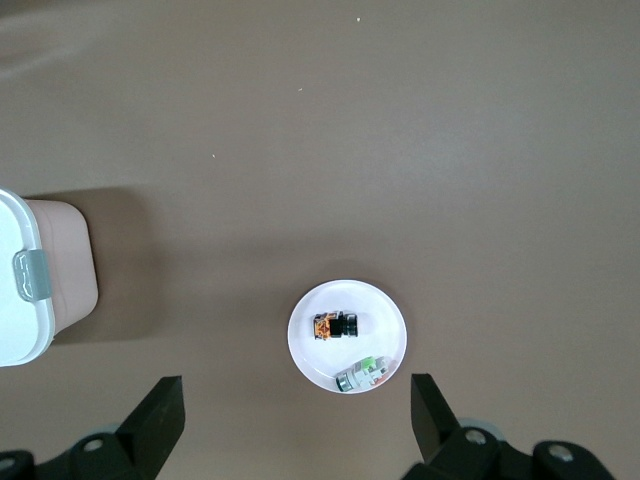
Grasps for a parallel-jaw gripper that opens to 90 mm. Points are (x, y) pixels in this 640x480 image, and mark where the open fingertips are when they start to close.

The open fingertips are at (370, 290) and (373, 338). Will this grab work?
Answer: No

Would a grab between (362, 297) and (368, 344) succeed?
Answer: No

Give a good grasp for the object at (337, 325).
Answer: [[317, 307], [346, 338]]

